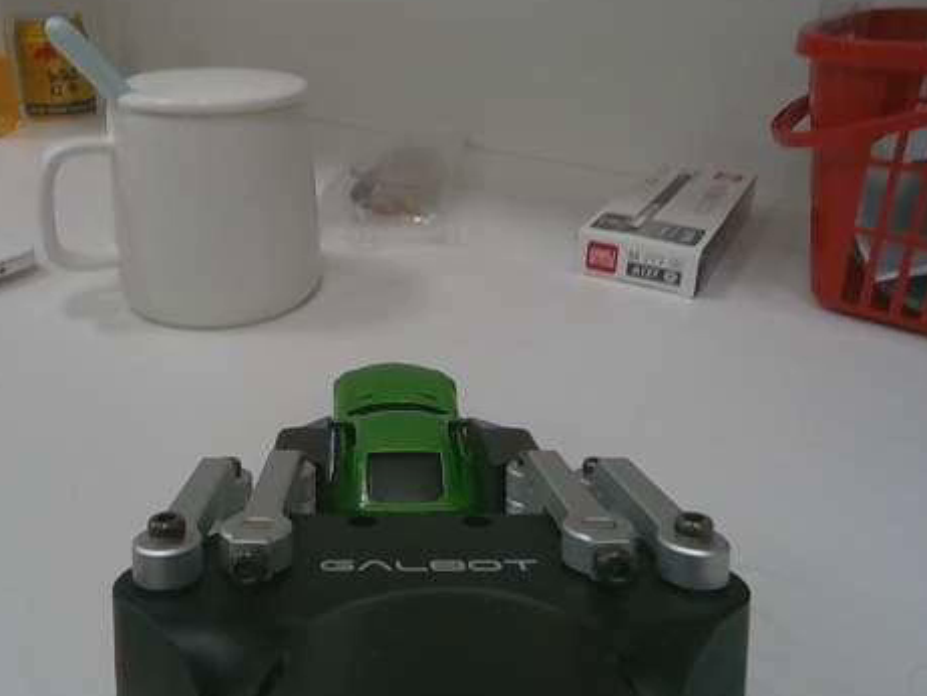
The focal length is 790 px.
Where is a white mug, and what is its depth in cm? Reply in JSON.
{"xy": [204, 143], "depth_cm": 30.6}
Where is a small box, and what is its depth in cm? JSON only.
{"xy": [660, 238], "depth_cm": 36.3}
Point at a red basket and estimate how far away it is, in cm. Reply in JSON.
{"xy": [909, 103], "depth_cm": 28.8}
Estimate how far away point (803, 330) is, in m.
0.326
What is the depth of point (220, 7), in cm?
73.9
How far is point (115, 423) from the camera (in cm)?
27.0
